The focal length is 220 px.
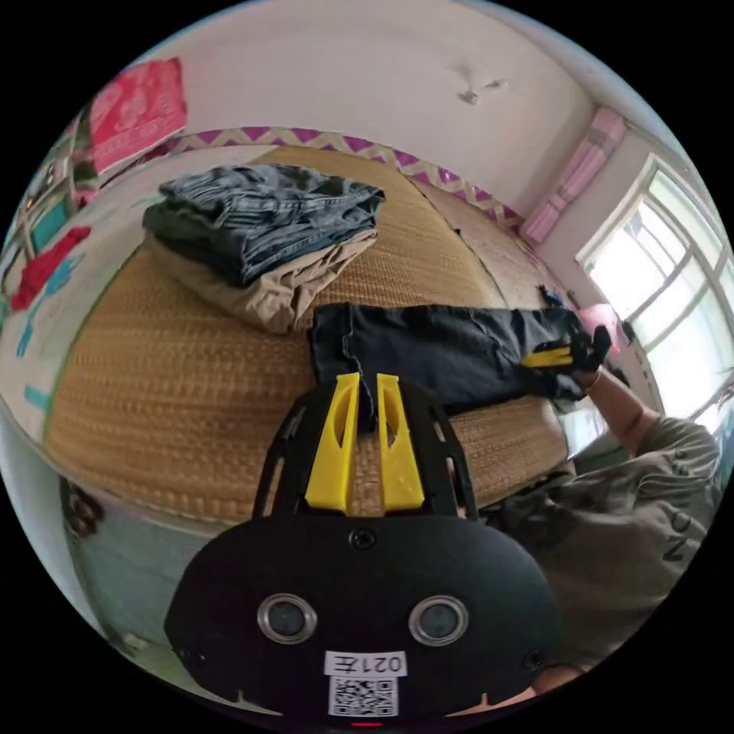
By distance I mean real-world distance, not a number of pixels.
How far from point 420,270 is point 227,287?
0.52m

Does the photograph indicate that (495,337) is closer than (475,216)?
Yes

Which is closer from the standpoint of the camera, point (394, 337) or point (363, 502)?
point (363, 502)

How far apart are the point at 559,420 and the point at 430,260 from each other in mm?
683

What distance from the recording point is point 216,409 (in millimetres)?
261

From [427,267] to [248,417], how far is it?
0.64 m

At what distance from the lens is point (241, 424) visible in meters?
0.27

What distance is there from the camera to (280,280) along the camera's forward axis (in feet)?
1.16

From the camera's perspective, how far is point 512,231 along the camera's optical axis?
85.39 inches

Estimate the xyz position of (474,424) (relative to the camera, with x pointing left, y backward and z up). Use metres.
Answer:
(-0.206, -0.387, -0.097)

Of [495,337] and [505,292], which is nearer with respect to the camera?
[495,337]

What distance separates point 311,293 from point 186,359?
25.7 cm

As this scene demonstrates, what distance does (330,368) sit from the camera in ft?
1.13

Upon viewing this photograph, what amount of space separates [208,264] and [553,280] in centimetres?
277.9

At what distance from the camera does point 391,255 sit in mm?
588

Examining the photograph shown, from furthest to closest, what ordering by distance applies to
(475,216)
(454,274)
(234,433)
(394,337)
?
(475,216)
(454,274)
(394,337)
(234,433)

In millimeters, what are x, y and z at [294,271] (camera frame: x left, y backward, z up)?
(142, -374, 198)

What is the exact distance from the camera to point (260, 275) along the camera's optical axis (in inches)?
12.79

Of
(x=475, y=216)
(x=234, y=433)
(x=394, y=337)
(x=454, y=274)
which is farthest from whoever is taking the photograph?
(x=475, y=216)

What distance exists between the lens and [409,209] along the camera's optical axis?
0.90 metres

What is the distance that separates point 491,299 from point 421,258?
0.29 m

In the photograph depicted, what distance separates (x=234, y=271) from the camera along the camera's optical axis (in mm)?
290

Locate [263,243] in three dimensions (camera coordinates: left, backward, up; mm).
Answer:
(171, -289, 212)
